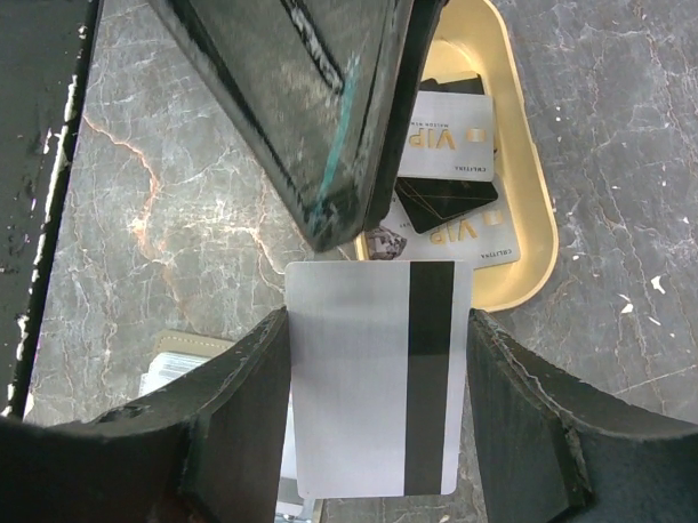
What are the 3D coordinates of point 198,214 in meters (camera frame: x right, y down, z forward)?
(-0.086, -0.027, 0.291)

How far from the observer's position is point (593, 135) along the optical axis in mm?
300

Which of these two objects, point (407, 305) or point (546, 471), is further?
point (407, 305)

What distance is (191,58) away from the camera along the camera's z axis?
105mm

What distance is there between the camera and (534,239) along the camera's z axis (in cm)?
26.5

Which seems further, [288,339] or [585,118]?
[585,118]

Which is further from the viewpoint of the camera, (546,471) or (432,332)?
(432,332)

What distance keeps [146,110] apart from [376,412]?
0.243 meters

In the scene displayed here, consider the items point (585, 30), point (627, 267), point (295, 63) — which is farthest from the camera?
point (585, 30)

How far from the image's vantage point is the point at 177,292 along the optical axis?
28.2 centimetres

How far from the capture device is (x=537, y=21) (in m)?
0.317

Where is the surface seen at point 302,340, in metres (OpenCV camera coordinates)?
(-0.013, 0.023, 0.145)

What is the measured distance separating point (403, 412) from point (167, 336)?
167mm

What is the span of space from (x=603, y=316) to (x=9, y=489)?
0.964 feet

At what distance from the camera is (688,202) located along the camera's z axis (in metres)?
0.291

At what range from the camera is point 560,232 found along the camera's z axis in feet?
0.943

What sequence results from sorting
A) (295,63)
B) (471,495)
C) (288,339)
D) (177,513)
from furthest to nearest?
1. (471,495)
2. (288,339)
3. (295,63)
4. (177,513)

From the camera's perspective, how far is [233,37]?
0.352 feet

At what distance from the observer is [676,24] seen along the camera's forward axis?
31.7 centimetres

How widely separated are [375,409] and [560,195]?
20.4cm

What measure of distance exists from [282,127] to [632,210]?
10.25 inches

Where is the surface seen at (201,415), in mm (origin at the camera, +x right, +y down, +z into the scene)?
(-22, 23, 75)

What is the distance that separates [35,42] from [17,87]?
0.100 ft
